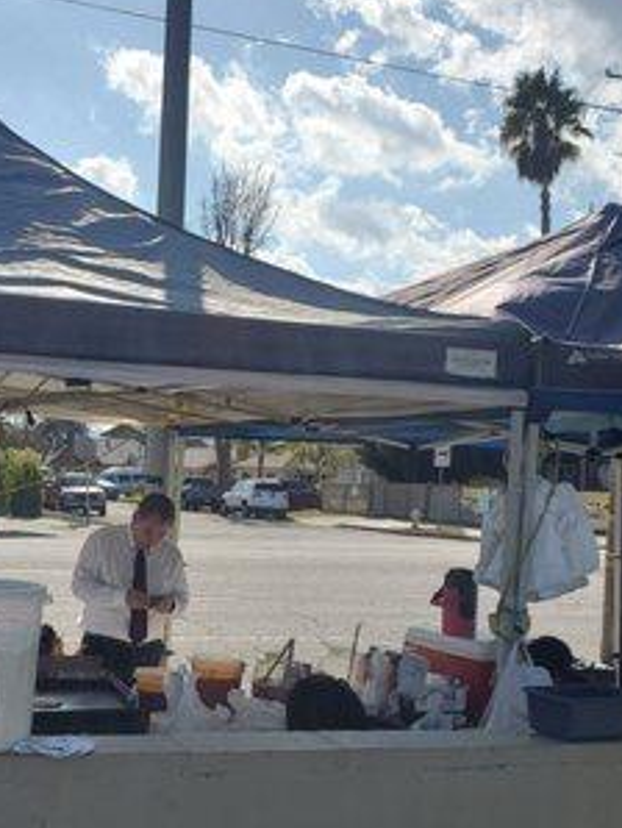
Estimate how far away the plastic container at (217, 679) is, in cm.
505.5
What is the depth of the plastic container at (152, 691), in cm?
478.1
